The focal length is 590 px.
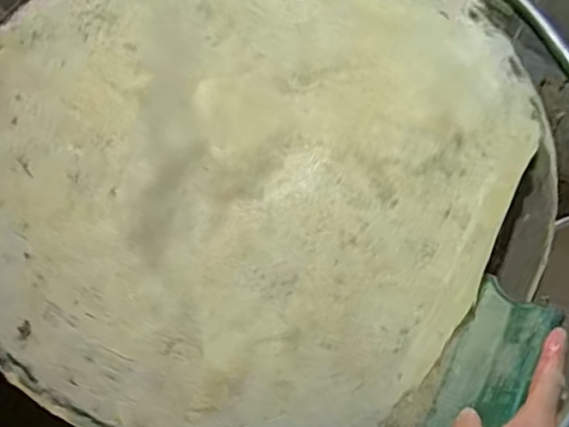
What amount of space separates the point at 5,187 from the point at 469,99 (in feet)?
1.636

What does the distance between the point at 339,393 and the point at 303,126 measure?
0.922ft

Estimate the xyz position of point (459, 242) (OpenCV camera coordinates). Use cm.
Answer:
(16.8, 3.1, 58.8)

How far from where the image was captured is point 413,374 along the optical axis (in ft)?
1.722

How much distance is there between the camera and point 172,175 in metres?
0.597

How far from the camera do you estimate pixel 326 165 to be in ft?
2.032

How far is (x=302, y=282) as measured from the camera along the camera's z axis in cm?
55.7

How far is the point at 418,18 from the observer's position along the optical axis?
70.6 cm

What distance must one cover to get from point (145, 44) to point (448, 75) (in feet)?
1.119

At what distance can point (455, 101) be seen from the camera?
2.172 feet

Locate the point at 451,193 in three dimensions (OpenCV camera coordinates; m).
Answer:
(0.166, -0.017, 0.615)

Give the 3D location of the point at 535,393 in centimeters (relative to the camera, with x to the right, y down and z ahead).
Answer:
(17.1, 12.6, 41.0)

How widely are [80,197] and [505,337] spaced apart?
16.32 inches

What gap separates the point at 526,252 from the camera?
59.3cm

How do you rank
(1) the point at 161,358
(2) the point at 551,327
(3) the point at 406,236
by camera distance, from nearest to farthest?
(2) the point at 551,327 < (1) the point at 161,358 < (3) the point at 406,236

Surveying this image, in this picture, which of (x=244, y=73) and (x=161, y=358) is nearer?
(x=161, y=358)

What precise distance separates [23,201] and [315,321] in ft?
1.046

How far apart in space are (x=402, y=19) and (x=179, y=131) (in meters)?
0.291

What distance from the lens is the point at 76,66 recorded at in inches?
26.02

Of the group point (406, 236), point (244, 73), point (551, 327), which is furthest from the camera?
point (244, 73)

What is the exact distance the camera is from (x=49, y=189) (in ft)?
1.932

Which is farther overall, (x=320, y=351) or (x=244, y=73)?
(x=244, y=73)
